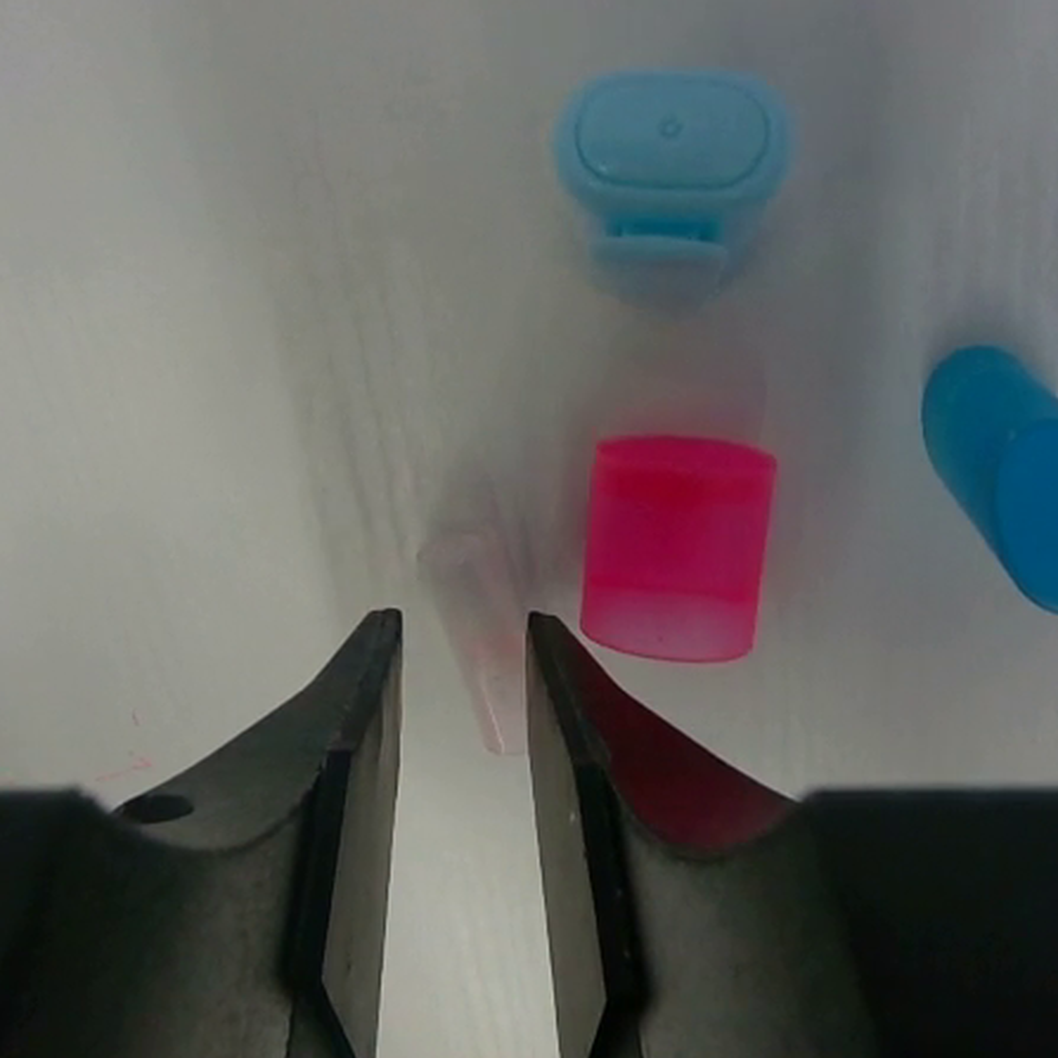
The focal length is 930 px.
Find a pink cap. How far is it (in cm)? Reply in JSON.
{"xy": [678, 538], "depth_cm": 13.3}
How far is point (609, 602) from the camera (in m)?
0.142
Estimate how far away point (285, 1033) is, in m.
0.068
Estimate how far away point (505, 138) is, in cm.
12.9
